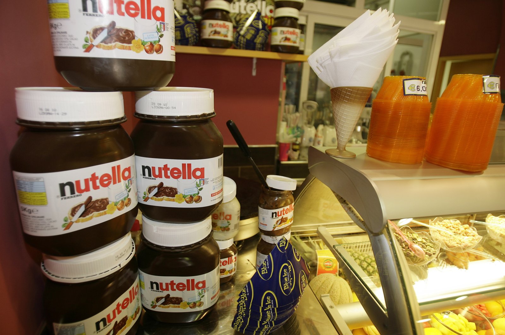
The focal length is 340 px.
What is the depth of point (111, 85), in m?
0.556
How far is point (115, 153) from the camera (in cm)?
55.0
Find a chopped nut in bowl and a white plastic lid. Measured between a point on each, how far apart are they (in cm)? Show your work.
Chopped nut in bowl: pixel (453, 234), depth ≈ 88.3 cm
White plastic lid: pixel (67, 104), depth ≈ 49.0 cm
Offset in the image plane ≈ 82.5 cm
Depth offset = 88.3 - 49.0 = 39.3 cm
Total distance = sqrt(offset in the image plane^2 + depth offset^2) = sqrt(82.5^2 + 39.3^2) = 91.4 cm
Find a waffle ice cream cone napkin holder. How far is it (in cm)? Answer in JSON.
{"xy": [354, 69], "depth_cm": 73.5}
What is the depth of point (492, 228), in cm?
88.0
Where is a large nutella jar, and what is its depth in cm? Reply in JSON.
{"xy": [73, 170], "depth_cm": 50.4}
